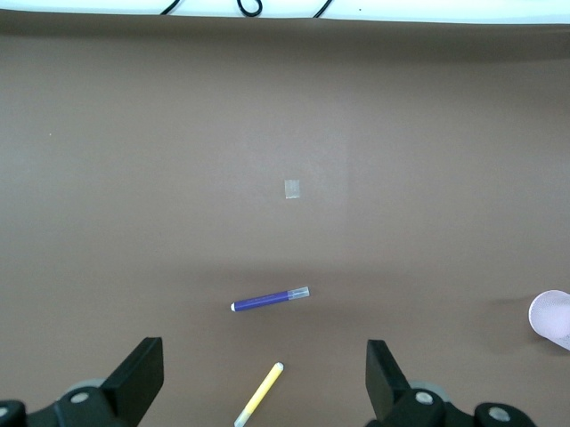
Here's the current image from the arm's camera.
how much distance between gripper fingers and the purple pen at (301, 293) Roughly 42 centimeters.
